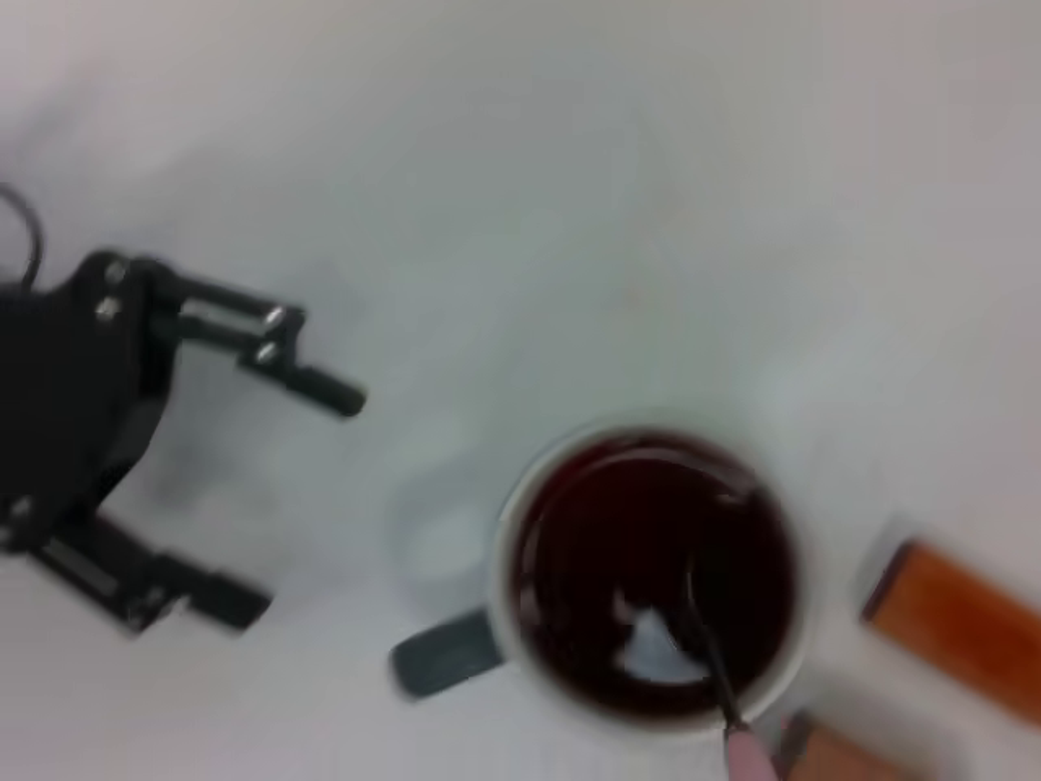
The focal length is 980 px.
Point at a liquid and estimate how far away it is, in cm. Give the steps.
Position in the image: (641, 508)
Endpoints: (513, 575), (794, 575)
Span in pixels = 794 − 513 = 281 px
Real span ≈ 7.1 cm
Distance = focal length × real span ÷ span in pixels = 980 × 7.1 ÷ 281 = 24.8 cm
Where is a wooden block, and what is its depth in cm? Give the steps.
Position in the image: (931, 606)
Endpoints: (947, 672), (997, 588)
Span in pixels = √((997 − 947)² + (672 − 588)²) = 98 px
Real span ≈ 3.0 cm
Distance = focal length × real span ÷ span in pixels = 980 × 3.0 ÷ 98 = 30.0 cm
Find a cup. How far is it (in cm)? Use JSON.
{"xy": [482, 651], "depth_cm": 30.8}
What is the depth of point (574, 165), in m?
0.35
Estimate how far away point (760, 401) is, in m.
0.33
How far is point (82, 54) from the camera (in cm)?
37.2
